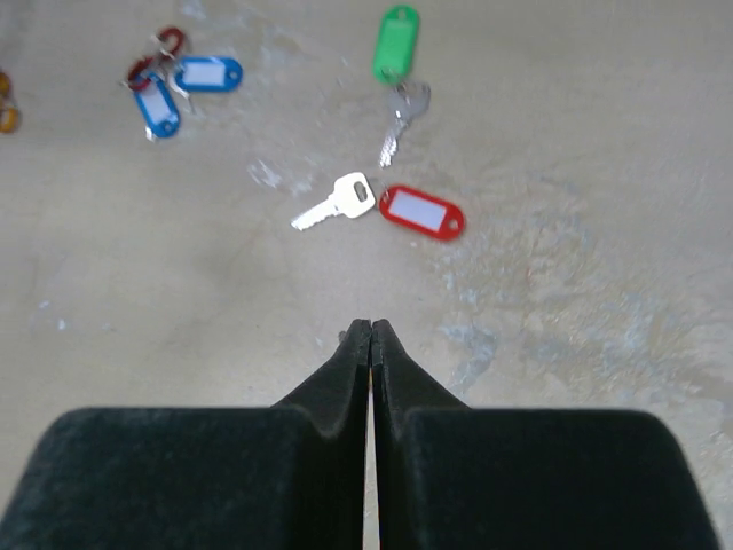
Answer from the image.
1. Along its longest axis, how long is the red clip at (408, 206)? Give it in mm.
49 mm end to end.
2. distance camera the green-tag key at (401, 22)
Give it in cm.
About 26.1 cm.
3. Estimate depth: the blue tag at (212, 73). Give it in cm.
The blue tag at (212, 73) sits about 29.0 cm away.
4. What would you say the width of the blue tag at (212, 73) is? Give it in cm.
Roughly 2.3 cm.
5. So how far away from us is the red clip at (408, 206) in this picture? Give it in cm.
25.1 cm from the camera.
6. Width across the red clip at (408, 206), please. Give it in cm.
Best guess: 2.1 cm.
